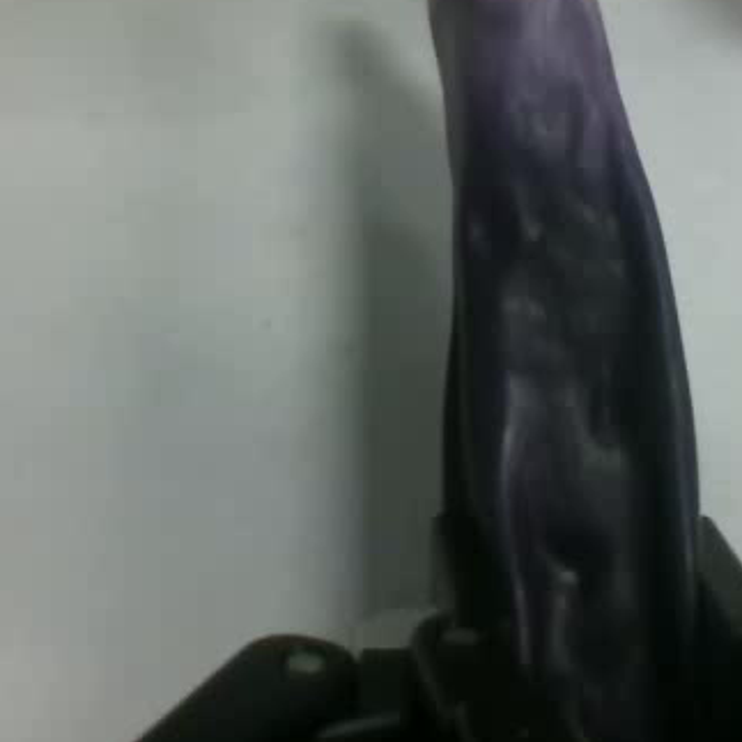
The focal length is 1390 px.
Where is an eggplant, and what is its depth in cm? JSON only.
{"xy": [570, 423], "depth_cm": 16.2}
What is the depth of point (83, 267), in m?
0.25
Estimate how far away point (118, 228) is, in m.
0.25
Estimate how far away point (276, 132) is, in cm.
25.5
